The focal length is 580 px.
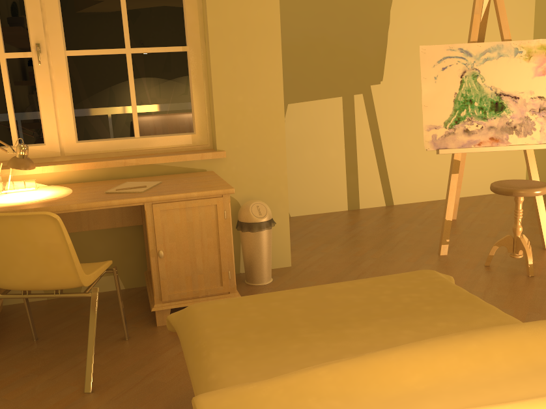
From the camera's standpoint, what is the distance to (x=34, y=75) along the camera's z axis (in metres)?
3.46

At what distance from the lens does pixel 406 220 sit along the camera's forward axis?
16.7 ft

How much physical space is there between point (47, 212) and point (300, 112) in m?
3.22

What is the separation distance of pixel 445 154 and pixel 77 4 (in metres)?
3.72

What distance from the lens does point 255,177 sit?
3.81 m

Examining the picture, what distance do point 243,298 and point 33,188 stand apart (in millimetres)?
1680

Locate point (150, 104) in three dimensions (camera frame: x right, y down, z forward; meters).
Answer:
(-0.78, -0.64, 3.69)

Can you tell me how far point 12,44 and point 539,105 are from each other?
11.2 ft

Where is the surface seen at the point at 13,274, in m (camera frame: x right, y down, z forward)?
(-1.14, 0.31, 2.52)

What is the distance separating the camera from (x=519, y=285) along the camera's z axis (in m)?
3.43

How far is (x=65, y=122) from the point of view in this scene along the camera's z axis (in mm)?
3547

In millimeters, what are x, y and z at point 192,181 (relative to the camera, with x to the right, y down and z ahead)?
(-464, -133, 3330)

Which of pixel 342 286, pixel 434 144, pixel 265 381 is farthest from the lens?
pixel 434 144

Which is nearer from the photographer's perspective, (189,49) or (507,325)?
(507,325)

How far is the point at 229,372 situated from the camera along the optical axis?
1.72 m

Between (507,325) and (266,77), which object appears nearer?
(507,325)

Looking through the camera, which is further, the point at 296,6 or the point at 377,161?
the point at 377,161

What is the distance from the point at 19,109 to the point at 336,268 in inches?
88.2

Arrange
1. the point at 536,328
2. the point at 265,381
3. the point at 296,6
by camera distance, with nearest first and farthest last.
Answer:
the point at 265,381
the point at 536,328
the point at 296,6

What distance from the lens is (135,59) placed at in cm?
361

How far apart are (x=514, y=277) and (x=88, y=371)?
2557 mm

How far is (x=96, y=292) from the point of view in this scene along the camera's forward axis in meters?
2.58

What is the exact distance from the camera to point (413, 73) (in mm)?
5480
